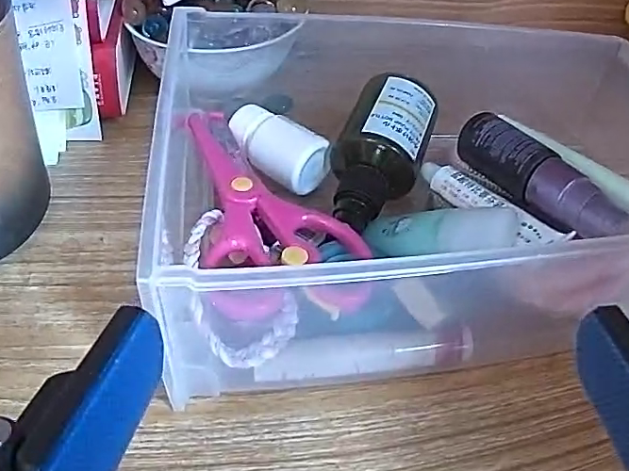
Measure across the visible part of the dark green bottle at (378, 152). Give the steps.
Physical size ~ 4.0 cm
Edge pixels: (340, 133), (418, 172)
Size in the image = sqrt((418 - 340)**2 + (172 - 133)**2) = 87 px
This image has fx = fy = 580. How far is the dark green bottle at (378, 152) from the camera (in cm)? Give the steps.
Distance = focal length * physical size / size in the image = 580 * 4.0 / 87 = 26.7 cm
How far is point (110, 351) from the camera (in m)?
0.091
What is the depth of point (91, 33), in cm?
26.0
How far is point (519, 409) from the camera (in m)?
0.208
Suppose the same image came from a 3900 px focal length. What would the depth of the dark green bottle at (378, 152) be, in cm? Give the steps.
Distance = focal length * physical size / size in the image = 3900 * 4.0 / 87 = 179.3 cm
